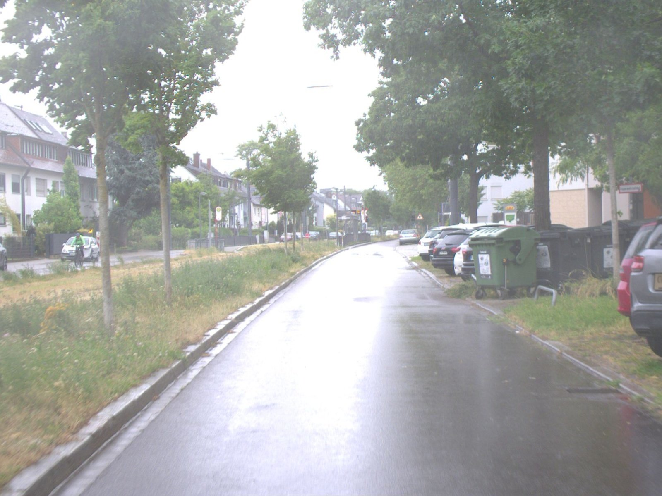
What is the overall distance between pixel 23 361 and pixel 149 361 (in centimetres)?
258

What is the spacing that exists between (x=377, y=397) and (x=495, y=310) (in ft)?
41.6

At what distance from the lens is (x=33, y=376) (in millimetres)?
11124

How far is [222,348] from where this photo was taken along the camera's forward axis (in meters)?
17.7

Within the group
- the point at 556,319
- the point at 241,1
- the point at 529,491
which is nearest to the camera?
the point at 529,491

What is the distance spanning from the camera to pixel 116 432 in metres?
9.98

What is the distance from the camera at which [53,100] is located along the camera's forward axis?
1752 centimetres

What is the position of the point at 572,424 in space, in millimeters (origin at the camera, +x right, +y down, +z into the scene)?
(1853, 1347, 10906)

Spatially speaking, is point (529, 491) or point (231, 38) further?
point (231, 38)

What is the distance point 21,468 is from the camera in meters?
8.11

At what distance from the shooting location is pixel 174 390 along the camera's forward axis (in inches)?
517

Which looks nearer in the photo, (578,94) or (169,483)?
(169,483)

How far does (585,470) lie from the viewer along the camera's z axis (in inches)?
351

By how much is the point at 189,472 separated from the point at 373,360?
720cm

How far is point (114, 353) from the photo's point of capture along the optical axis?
1332 cm

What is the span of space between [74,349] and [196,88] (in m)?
9.11

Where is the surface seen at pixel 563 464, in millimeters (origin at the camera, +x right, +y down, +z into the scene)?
(1480, 1373, 9029)

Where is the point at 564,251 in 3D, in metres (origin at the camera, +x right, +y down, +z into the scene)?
(4.72, 0.06, 28.63)

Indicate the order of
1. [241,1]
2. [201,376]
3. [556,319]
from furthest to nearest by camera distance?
[241,1] → [556,319] → [201,376]

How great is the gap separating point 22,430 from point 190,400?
9.12 feet

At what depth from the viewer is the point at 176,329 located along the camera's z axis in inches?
702

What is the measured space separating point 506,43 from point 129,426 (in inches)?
757

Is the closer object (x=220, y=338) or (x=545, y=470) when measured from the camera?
(x=545, y=470)
